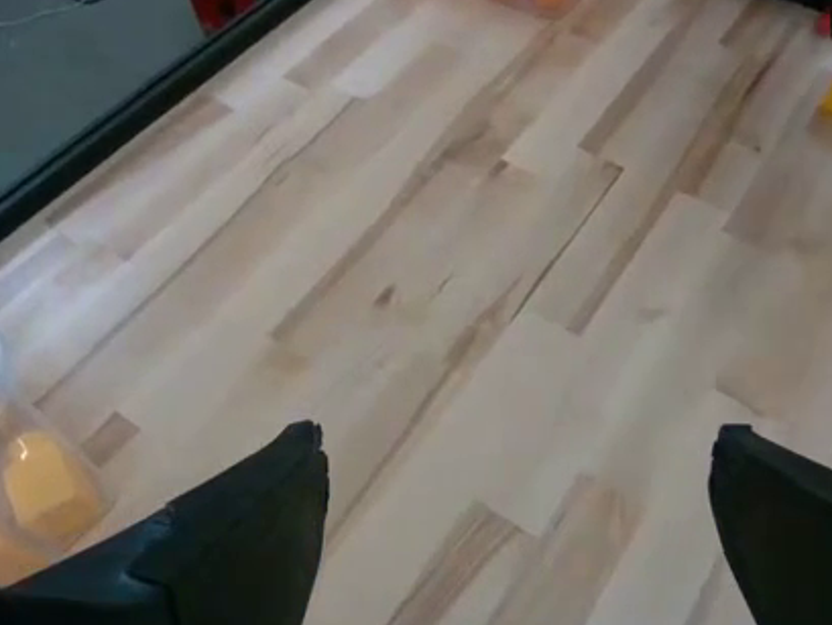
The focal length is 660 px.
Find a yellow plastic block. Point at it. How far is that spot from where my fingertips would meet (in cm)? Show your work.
Where the fingertips would meet: pixel (522, 453), depth ~ 11.0 cm
Yellow plastic block: pixel (51, 487), depth ~ 35.7 cm
Ahead = object depth - fingertip depth = 35.7 - 11.0 = 24.7 cm
Right of the fingertips ~ -23.4 cm
Down from the fingertips ~ 6.2 cm
Straight-line distance = sqrt(ahead**2 + right**2 + down**2) = sqrt(24.7**2 + (-23.4)**2 + 6.2**2) = 34.6 cm
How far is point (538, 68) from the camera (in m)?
0.577
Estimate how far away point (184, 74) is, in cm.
56.8
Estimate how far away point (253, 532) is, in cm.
7.5
